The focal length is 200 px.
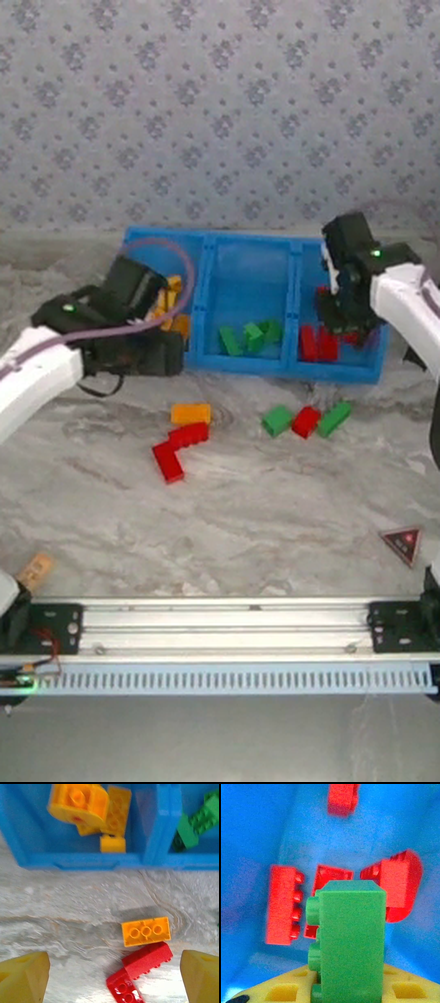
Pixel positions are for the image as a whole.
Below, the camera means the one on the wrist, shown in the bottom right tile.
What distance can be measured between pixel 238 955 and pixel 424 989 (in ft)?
0.430

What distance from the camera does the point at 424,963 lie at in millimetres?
133

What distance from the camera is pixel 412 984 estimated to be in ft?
0.223

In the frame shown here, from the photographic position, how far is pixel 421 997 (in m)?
0.065

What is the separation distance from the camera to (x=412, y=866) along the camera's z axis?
16.3cm

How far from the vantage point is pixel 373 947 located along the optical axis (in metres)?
0.059

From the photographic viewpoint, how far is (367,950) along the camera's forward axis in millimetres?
59

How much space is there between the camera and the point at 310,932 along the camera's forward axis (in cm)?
17.4

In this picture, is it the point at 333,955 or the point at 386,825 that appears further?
the point at 386,825

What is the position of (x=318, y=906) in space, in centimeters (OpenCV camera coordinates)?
(-0.4, 0.4, 6.6)

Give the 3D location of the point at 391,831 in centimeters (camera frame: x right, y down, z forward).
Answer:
(6.0, -6.1, 19.3)

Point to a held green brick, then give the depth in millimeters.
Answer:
[350, 943], 60 millimeters

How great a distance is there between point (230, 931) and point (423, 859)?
0.523 feet

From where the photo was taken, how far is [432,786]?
0.622ft

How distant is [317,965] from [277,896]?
10.4 centimetres

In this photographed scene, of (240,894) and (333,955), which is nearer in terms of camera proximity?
(333,955)

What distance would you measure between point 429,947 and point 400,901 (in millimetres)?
38

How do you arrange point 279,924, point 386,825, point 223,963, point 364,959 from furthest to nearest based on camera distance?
point 386,825 > point 279,924 > point 223,963 > point 364,959
